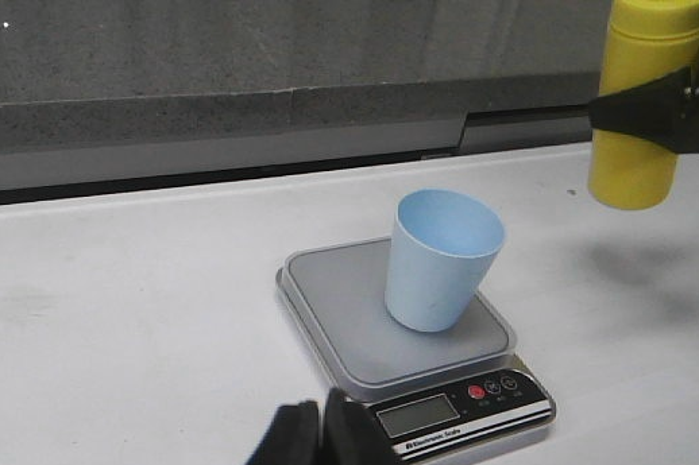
**Question:** From this view, does the cup appear wider than 1 in?
**Answer:** yes

**Question:** To drag the scale located at (x=455, y=400) across to the cup, does it go up or down in the image?
**Answer:** up

